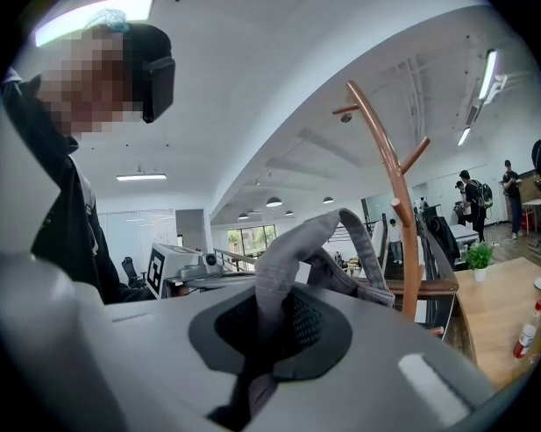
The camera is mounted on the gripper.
Q1. How far into the scene is the spot at 163,216, counting from the camera (centimeters)? Roughly is fine.
A1. 348 cm

Q2. What's the distance to the coat rack from the camera position (centimeters)? Roughly is fine.
A2. 21 cm

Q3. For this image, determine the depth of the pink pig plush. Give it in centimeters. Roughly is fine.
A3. no pink pig plush in view

